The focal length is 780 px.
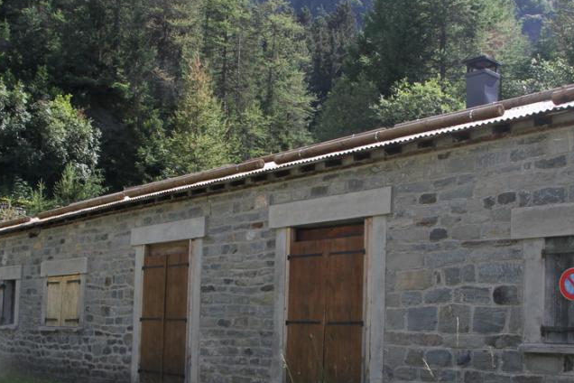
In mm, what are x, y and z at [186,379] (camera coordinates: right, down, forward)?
(-1253, 2375, 10037)

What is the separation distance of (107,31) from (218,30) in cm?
548

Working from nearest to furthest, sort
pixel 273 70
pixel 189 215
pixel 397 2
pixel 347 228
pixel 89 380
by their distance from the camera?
pixel 347 228 < pixel 189 215 < pixel 89 380 < pixel 397 2 < pixel 273 70

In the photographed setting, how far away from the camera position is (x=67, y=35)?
1458 inches

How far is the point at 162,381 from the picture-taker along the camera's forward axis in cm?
1056

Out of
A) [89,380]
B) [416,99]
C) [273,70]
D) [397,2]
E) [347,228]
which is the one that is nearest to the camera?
[347,228]

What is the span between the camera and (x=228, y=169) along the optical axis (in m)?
10.3

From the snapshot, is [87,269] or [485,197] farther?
[87,269]

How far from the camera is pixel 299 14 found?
223ft

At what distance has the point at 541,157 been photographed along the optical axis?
6.16 metres

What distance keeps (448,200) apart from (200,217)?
411 cm

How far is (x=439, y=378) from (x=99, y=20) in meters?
34.3

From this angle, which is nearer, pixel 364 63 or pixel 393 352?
pixel 393 352

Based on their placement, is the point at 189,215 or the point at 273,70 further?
the point at 273,70

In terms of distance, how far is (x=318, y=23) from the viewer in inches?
2420

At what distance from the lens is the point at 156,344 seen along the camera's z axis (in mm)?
10768

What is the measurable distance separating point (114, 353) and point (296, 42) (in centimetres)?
3741

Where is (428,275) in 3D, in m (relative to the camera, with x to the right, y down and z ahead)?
(1.27, 0.75, 6.95)

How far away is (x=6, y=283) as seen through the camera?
596 inches

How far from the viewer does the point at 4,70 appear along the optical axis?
33582 millimetres

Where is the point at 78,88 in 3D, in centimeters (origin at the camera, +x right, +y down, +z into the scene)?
(-913, -452, 3568)

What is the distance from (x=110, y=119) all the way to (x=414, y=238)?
30023 mm

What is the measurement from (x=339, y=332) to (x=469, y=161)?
2296mm
